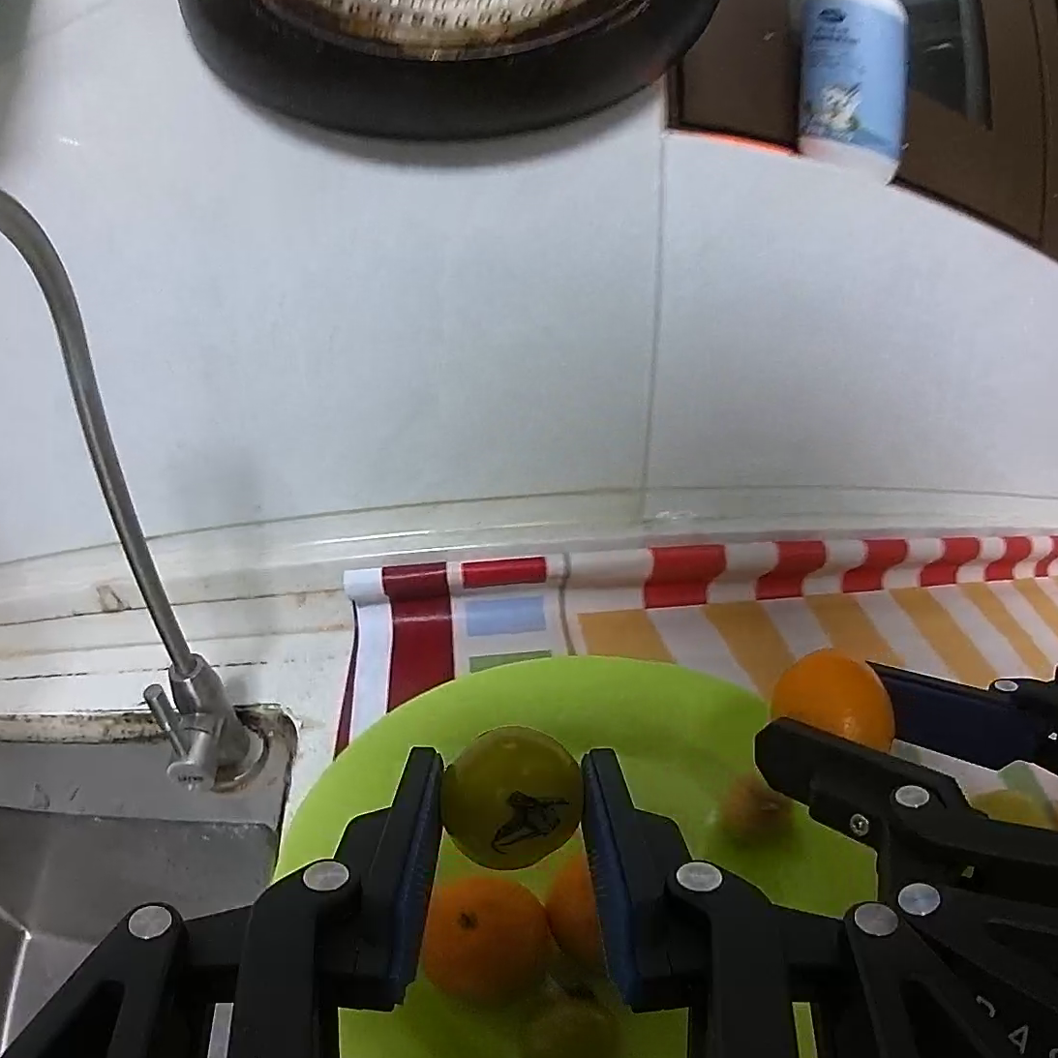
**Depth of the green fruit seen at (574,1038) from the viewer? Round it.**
13 cm or so.

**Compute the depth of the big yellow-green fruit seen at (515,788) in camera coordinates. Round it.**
11 cm, roughly.

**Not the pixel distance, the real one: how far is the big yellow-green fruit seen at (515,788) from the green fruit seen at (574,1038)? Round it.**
approx 9 cm

